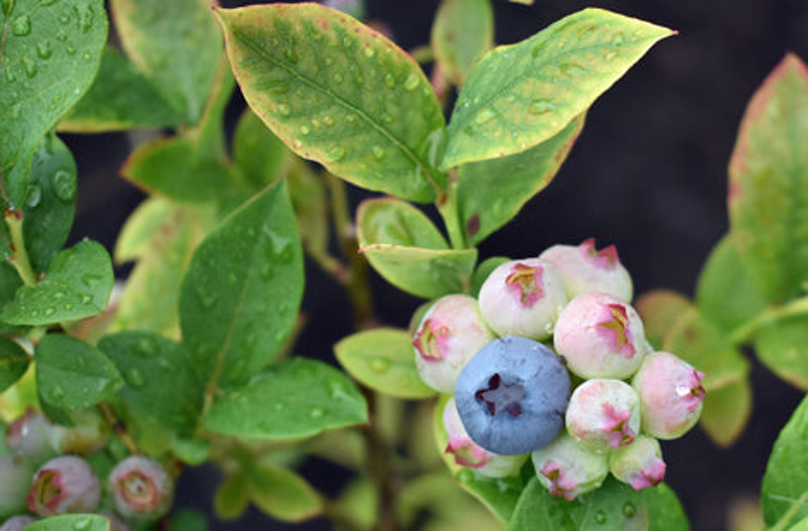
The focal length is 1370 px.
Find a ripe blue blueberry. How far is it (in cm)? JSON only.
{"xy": [513, 396], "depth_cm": 17.6}
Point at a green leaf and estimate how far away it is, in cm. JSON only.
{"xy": [544, 83], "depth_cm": 18.2}
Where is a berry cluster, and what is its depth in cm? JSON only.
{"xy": [557, 373], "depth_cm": 17.8}
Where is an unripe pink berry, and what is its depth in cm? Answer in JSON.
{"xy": [449, 341], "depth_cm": 18.7}
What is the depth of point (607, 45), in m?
0.178
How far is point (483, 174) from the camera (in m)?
0.206
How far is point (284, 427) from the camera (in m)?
0.206
